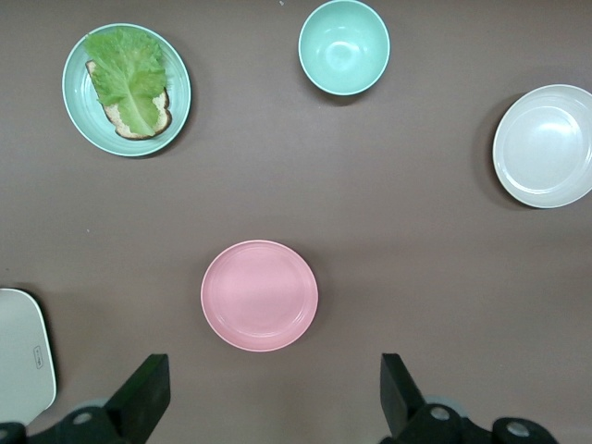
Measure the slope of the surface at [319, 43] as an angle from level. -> 24 degrees
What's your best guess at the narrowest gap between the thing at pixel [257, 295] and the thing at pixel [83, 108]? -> 19.5 cm
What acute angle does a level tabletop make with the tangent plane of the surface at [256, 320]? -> 2 degrees
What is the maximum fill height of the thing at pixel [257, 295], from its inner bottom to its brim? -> 1.8 cm
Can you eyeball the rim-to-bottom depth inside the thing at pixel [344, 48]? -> 2.7 cm
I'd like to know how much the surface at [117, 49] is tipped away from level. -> 4 degrees
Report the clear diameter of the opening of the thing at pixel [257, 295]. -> 18.2 cm
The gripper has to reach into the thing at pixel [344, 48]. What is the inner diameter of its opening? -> 13.0 cm
